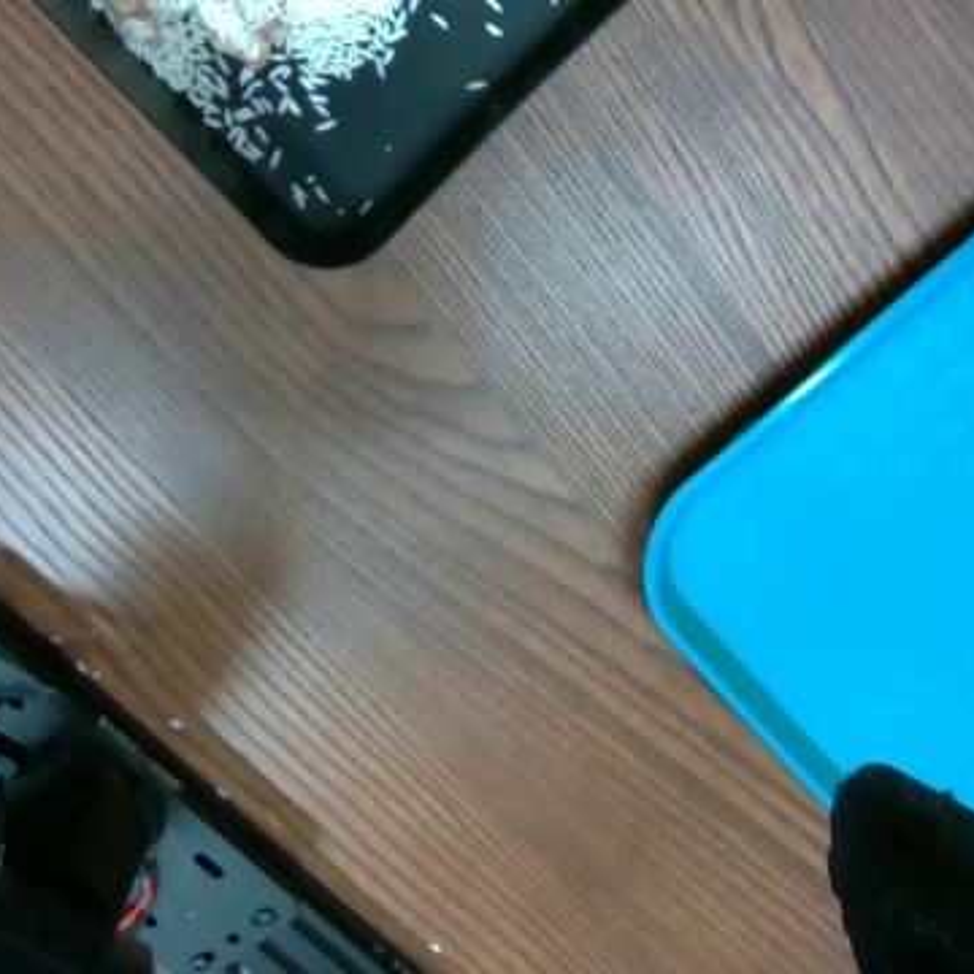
(1) I need to point straight at the black tray at x=412, y=120. How much left/right, how much up/down? [cm] Answer in a sentence.
Solution: The in-plane displacement between the gripper axis and the black tray at x=412, y=120 amounts to 0.3 cm to the left and 5.4 cm up.
(2) Is the black tray at x=412, y=120 beyond where the jaws end up after a 10 cm advance along their pointing direction?
Solution: yes
